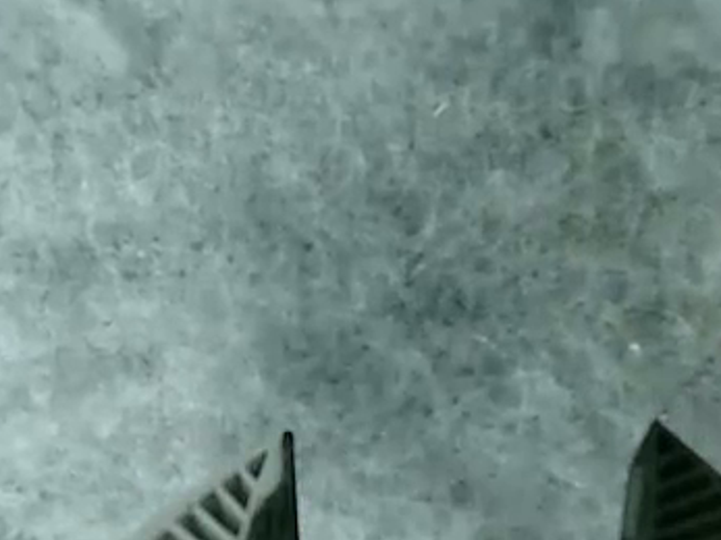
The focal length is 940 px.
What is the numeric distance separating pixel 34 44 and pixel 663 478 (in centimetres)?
9.9

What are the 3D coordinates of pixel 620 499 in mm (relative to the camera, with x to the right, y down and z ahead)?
(38, 34, 135)

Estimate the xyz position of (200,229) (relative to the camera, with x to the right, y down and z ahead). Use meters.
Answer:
(-0.022, -0.006, 0.132)

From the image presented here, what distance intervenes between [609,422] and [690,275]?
24 millimetres

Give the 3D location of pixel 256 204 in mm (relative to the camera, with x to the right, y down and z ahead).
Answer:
(-14, -9, 132)

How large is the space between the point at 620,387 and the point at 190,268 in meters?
0.064

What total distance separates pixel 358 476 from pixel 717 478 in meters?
0.051

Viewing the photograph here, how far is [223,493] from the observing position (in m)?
0.111

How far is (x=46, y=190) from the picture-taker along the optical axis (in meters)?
0.132

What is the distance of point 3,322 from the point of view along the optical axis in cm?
13.4

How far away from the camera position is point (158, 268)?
0.133 meters

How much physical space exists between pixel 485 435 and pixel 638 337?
0.086 feet

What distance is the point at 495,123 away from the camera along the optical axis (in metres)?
0.130

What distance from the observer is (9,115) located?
0.132m

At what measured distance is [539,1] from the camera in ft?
0.423

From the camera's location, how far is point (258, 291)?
13.3cm

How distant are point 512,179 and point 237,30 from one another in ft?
0.139

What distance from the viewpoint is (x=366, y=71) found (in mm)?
130
